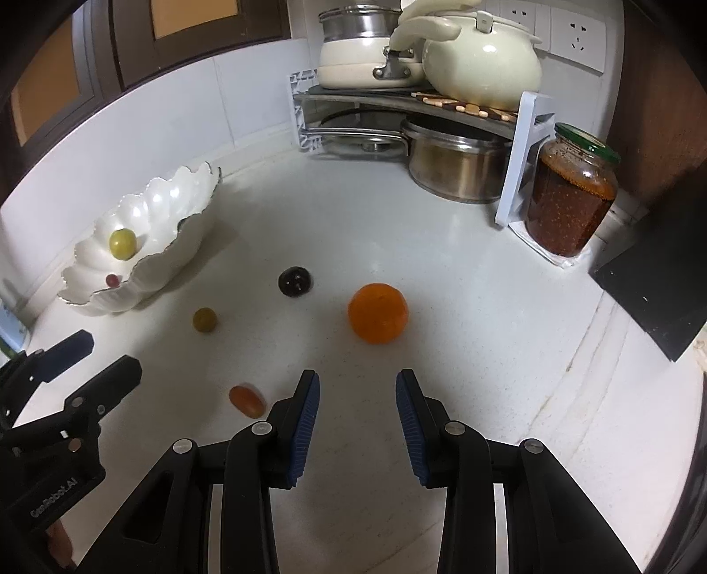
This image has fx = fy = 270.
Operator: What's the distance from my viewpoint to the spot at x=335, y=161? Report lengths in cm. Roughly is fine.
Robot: 43
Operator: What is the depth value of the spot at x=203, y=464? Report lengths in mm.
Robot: 62
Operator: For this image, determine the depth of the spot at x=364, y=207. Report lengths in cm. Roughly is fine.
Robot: 33
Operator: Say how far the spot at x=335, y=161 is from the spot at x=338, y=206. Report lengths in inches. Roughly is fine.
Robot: 6
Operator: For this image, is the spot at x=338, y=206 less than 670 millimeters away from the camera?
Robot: yes
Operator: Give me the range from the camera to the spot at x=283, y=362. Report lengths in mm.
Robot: 201
